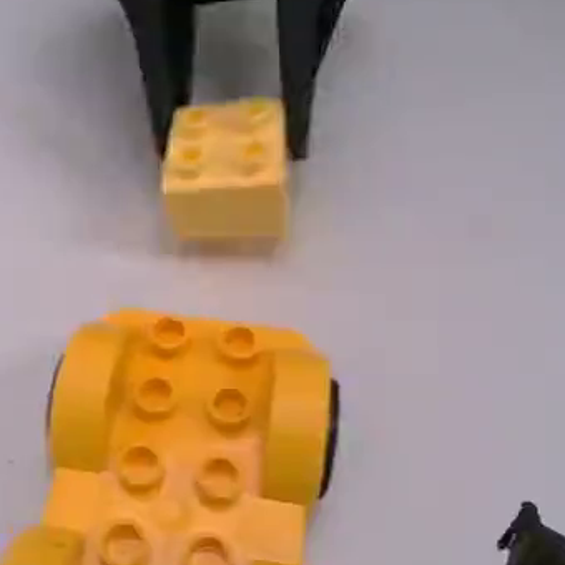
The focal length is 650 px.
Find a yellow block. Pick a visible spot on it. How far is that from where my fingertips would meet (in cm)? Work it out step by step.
Where the fingertips would meet: at (190, 562), depth: about 9.5 cm
Yellow block: at (226, 153), depth: about 16.9 cm
Forward = object depth - fingertip depth = 16.9 - 9.5 = 7.4 cm
Right of the fingertips: about 1.0 cm
Down from the fingertips: about -8.0 cm
Distance = sqrt(forward^2 + right^2 + down^2) = sqrt(7.4^2 + 1.0^2 + (-8.0)^2) = 10.9 cm
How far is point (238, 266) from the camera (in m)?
0.19
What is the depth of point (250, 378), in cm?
14.2
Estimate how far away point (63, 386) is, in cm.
12.9
